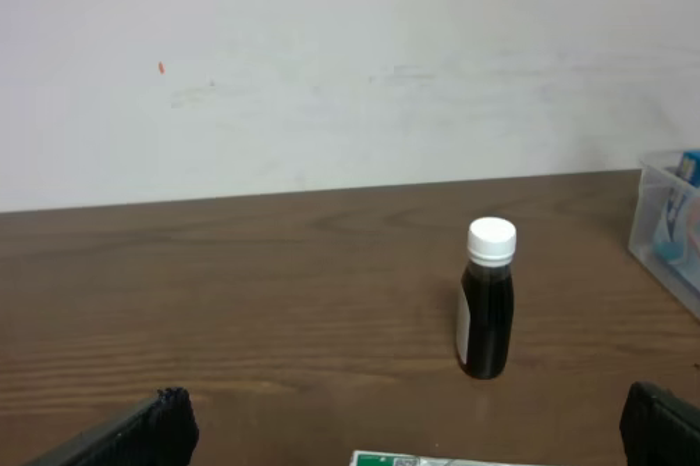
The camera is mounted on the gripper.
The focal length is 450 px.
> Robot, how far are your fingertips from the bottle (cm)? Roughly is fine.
About 20 cm straight-line.
